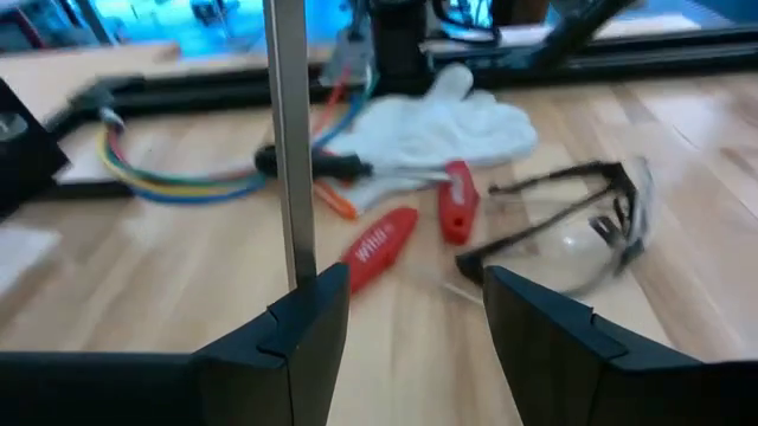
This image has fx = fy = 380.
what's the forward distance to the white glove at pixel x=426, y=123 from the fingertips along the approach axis 0.226 m ahead.
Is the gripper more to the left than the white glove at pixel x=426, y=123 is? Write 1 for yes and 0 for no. 1
